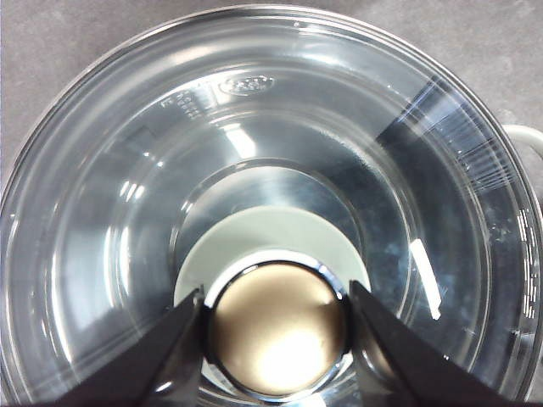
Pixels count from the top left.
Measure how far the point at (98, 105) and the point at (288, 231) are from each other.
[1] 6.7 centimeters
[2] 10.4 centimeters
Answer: 2
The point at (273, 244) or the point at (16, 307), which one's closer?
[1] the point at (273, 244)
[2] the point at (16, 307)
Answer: 1
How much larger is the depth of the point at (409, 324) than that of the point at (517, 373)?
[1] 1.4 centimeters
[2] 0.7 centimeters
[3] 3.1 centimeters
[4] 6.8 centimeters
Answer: 4
